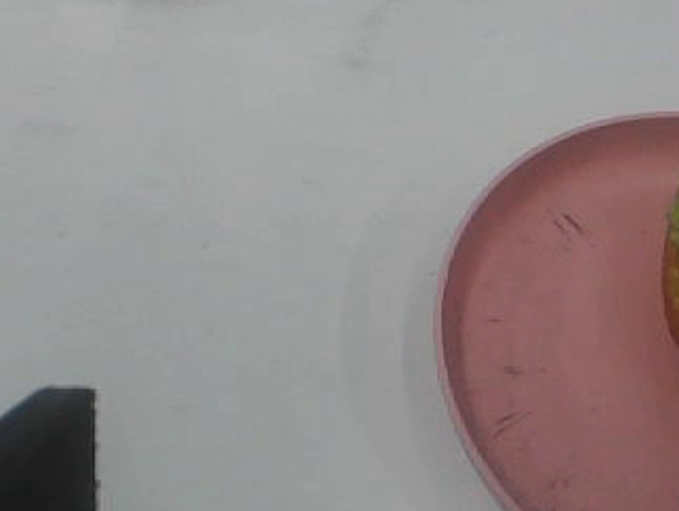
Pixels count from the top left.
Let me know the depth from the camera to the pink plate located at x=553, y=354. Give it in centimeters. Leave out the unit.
39.0
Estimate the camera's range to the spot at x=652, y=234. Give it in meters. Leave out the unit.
0.419
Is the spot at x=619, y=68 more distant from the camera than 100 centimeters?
No.
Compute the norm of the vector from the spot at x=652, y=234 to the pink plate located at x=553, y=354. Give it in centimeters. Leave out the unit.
7.1
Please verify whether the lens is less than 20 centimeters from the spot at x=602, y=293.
No.
